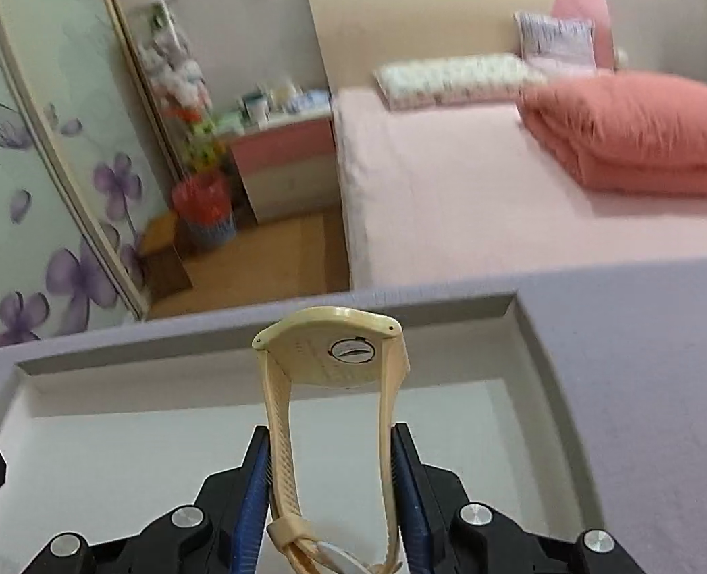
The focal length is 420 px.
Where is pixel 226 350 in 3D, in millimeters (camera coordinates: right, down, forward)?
(-68, 33, 214)

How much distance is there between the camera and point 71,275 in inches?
46.39

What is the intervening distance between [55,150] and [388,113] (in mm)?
1191

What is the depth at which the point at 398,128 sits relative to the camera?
133.5 cm

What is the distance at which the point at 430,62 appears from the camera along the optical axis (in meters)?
1.661

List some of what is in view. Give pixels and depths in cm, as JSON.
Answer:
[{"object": "cream wristwatch", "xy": [333, 359], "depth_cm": 12.2}]

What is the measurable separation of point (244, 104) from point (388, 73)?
0.670 m

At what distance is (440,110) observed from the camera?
1.417 metres

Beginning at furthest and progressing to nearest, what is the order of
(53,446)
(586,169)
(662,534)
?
(586,169) > (53,446) > (662,534)

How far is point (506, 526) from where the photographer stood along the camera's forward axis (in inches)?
2.59

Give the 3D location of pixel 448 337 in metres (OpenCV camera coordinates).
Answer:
(0.047, 0.024, 0.202)

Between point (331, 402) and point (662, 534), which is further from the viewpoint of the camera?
point (331, 402)

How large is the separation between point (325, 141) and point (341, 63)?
425 mm

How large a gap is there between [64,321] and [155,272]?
0.510m

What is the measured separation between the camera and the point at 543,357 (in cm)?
15.4

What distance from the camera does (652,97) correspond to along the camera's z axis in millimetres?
780

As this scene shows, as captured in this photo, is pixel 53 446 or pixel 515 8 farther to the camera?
pixel 515 8

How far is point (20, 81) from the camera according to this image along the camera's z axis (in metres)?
0.893
